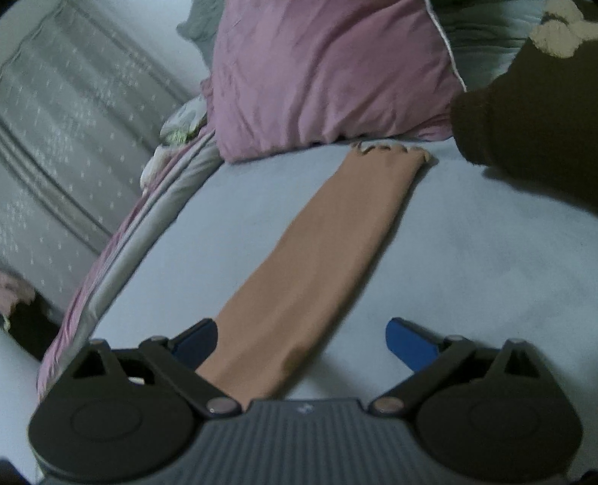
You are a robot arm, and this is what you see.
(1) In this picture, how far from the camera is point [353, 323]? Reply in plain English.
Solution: 13.9 centimeters.
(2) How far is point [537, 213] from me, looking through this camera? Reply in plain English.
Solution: About 9.7 centimeters from the camera.
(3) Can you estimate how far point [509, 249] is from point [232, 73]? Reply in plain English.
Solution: About 41.2 centimeters, straight-line.
